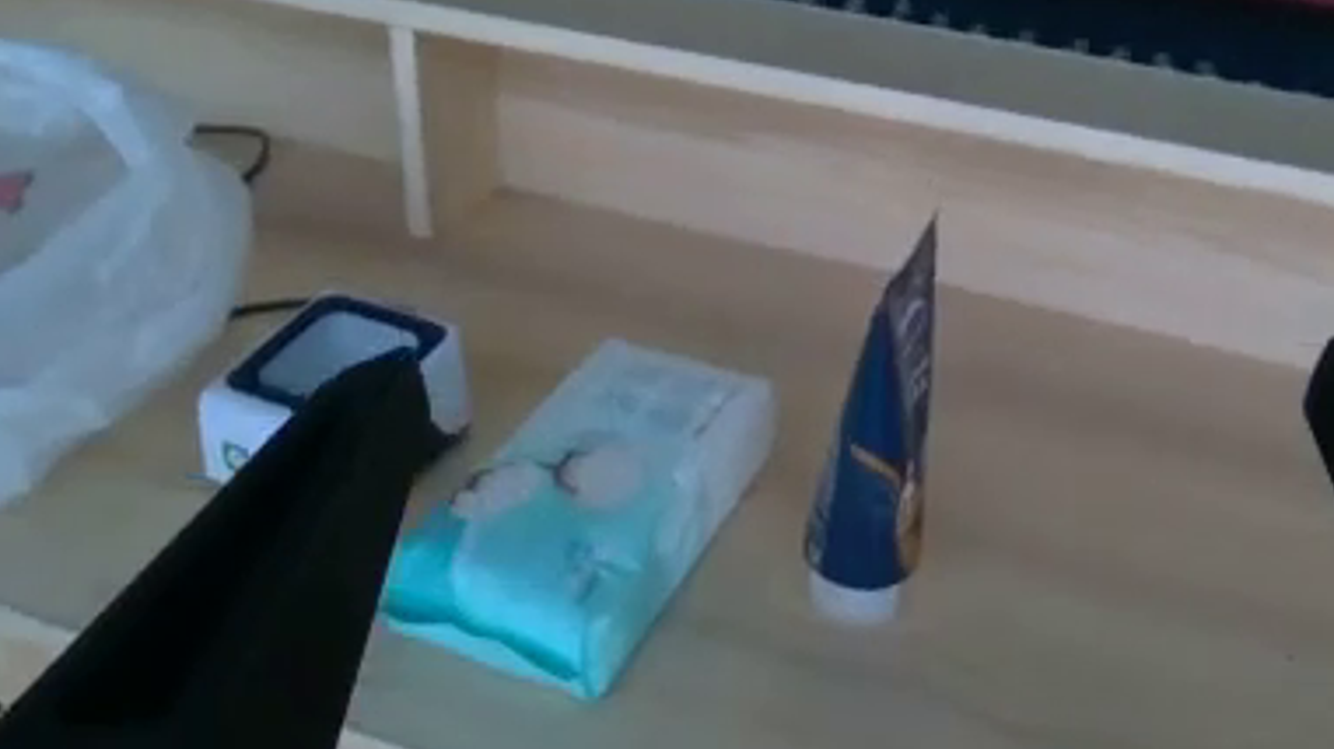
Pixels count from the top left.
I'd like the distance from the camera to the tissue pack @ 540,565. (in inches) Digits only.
19.5
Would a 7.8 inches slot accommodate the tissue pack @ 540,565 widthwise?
Yes
